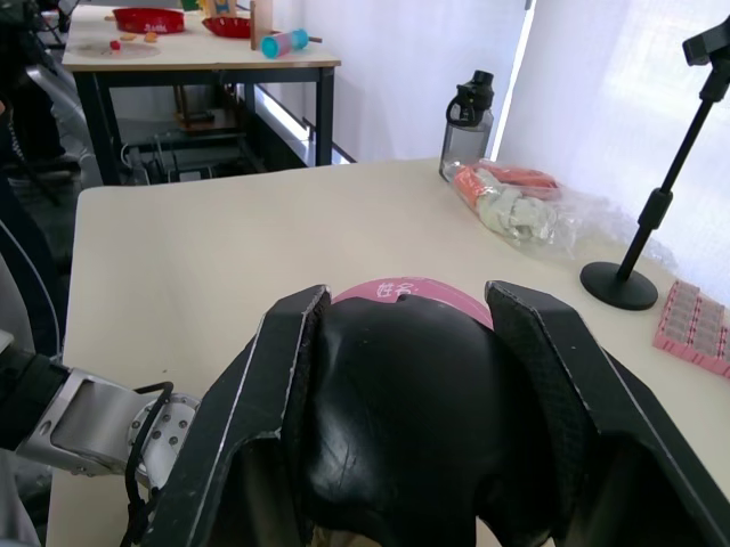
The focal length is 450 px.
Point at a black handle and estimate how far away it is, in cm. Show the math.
Pixel: (399, 422)
Edges: (303, 421), (544, 421)
Apparent size = 544 - 303 = 241 px
Real size ≈ 3.7 cm
Depth = focal length · real size / apparent size = 450 · 3.7 / 241 = 6.9 cm
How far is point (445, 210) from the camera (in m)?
0.788
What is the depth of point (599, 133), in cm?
82.3
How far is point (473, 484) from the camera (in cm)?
6.1
